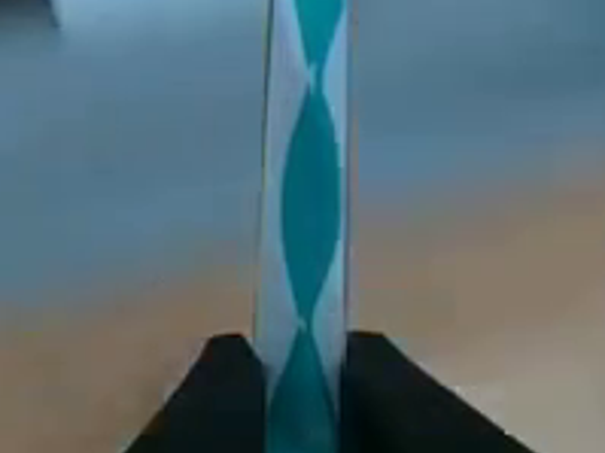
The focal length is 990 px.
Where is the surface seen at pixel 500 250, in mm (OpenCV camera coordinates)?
(45, 6, 232)

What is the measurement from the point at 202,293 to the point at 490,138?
0.244 ft

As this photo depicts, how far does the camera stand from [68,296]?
0.200m

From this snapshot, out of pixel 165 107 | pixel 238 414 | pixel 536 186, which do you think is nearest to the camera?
pixel 238 414

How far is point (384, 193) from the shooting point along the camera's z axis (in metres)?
0.219

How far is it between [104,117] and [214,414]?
12.5 centimetres

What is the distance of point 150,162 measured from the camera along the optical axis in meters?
0.202

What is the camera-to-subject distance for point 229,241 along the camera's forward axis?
0.208 metres

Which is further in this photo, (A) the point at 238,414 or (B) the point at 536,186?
(B) the point at 536,186

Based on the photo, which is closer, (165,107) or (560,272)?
(165,107)

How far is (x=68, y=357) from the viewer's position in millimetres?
201

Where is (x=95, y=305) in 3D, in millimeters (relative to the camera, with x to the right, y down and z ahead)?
(-43, 16, 203)

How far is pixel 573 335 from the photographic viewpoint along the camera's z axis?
239 mm

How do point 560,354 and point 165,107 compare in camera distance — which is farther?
point 560,354

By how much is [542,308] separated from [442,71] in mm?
61

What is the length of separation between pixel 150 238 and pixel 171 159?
0.056ft

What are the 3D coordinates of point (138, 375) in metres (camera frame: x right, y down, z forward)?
(-0.035, 0.031, 0.206)

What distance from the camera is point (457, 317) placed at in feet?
0.752

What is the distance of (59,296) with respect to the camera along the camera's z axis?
0.199 meters

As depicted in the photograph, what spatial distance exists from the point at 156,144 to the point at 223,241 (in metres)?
0.025

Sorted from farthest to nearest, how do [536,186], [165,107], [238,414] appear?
[536,186]
[165,107]
[238,414]

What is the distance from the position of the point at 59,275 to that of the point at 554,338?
11.7 centimetres

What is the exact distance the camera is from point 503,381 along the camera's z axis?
9.19 inches
